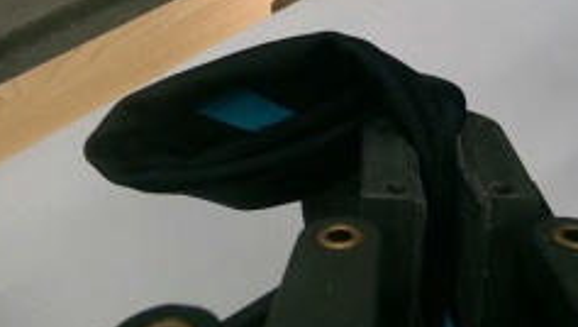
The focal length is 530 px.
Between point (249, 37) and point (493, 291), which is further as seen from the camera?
point (249, 37)

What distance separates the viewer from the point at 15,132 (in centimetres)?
44.6

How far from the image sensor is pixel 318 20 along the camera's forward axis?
0.465 metres

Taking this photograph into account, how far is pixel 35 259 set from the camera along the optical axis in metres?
0.364

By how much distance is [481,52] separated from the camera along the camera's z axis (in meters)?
0.431

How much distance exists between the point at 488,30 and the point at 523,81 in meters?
0.064

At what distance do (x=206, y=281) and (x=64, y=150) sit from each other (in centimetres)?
15.2

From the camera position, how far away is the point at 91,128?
41.9cm

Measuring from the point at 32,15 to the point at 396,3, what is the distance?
121.5cm

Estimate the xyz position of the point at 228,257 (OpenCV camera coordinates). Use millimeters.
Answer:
(-37, 59, 352)

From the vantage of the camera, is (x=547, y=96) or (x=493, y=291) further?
(x=547, y=96)

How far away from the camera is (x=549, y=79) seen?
1.343ft

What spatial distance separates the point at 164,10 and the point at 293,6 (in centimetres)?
12.7

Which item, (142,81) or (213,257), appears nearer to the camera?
(213,257)

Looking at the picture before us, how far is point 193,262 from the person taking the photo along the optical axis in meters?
0.353

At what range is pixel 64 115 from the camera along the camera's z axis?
1.481 feet

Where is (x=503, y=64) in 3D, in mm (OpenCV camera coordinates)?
(181, -83, 422)

